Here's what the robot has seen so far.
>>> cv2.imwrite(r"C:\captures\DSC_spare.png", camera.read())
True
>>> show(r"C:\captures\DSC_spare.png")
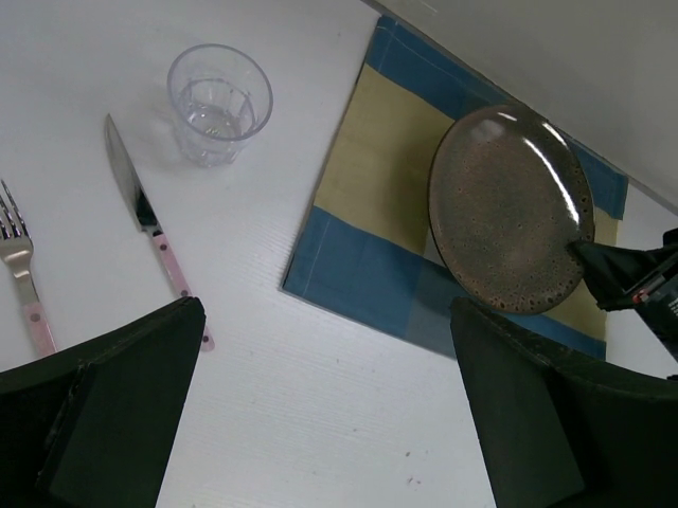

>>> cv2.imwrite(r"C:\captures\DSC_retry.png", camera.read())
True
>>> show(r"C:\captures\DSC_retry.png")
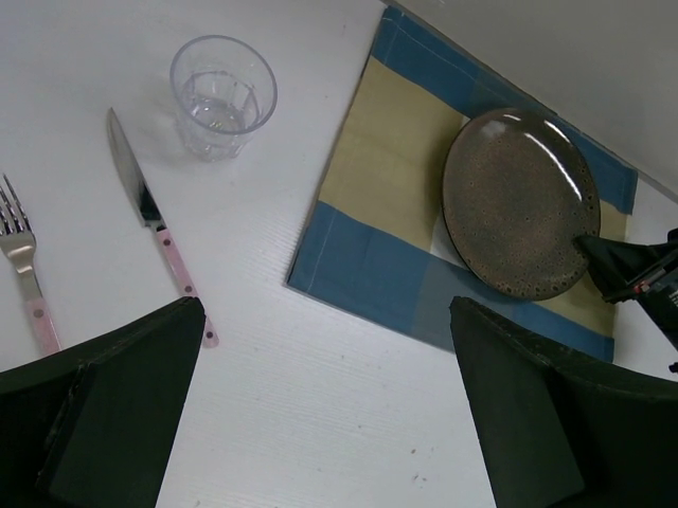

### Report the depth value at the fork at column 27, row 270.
13.0in

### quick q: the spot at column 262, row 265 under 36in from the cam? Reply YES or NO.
YES

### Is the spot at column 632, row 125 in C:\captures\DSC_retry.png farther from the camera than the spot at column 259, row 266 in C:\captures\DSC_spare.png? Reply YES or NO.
YES

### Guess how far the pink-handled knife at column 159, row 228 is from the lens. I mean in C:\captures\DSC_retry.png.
14.7in

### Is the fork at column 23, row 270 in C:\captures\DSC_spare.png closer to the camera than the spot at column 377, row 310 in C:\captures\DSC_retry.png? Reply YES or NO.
YES

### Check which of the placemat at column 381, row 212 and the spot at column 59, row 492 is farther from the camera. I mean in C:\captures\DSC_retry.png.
The placemat at column 381, row 212

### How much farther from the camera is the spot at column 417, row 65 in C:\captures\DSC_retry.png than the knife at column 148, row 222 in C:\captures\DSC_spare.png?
5.2in

